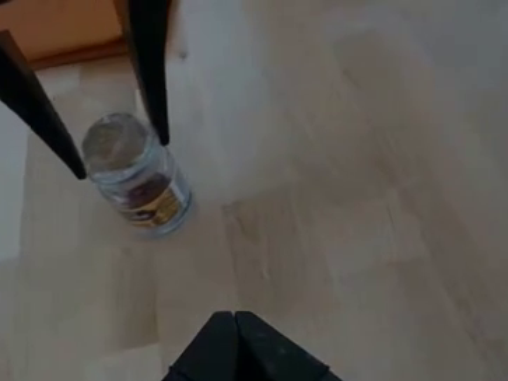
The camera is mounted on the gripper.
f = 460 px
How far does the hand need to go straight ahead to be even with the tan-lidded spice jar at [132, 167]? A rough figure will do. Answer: Looks like 12cm.
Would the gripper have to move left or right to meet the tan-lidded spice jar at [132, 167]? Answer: For the tan-lidded spice jar at [132, 167], it's left.
